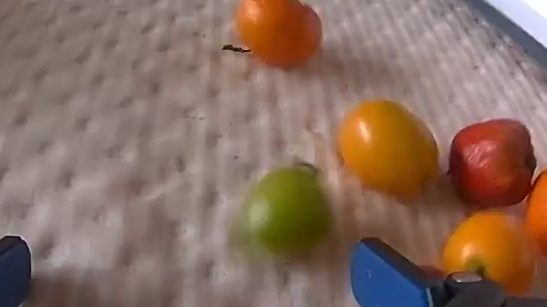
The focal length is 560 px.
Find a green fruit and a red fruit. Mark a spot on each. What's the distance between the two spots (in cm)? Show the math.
Green fruit: at (286, 218), depth ≈ 15.4 cm
Red fruit: at (493, 160), depth ≈ 18.6 cm
Offset in the image plane ≈ 8.6 cm
Depth offset = 18.6 - 15.4 = 3.2 cm
Total distance = √(offset in the image plane² + depth offset²) = √(8.6² + 3.2²) = 9.2 cm
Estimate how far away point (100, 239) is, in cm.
17.3
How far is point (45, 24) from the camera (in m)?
0.271
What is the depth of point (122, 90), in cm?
23.4
